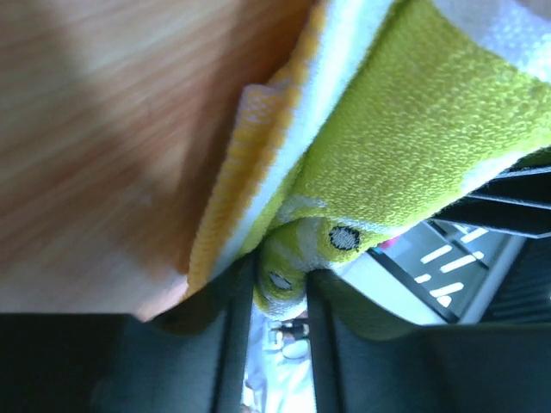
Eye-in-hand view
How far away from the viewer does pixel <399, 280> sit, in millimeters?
About 4337 millimeters.
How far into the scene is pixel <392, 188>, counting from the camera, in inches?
About 3.2 inches.
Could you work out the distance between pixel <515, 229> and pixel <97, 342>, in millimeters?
About 136 millimeters.
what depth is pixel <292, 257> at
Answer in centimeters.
About 11.6 centimeters.
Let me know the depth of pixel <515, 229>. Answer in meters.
About 0.121 meters.
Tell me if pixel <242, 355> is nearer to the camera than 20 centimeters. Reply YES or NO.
YES.
